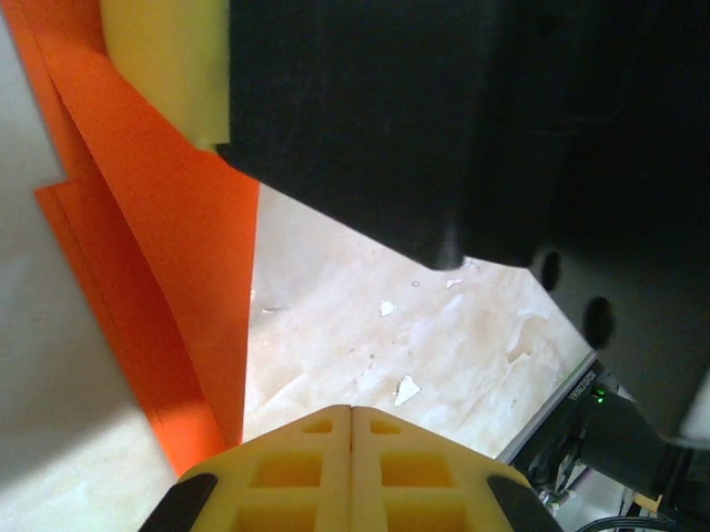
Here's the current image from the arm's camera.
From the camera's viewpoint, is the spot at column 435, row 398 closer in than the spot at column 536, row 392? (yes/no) yes
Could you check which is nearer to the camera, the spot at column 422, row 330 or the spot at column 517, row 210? It looks like the spot at column 517, row 210 is nearer.
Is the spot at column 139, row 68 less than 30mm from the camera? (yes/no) no
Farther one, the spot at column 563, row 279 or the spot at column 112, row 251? I think the spot at column 112, row 251.
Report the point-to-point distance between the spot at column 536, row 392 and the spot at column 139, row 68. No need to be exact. 291mm or so.
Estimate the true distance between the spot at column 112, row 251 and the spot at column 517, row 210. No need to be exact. They're about 74mm apart.
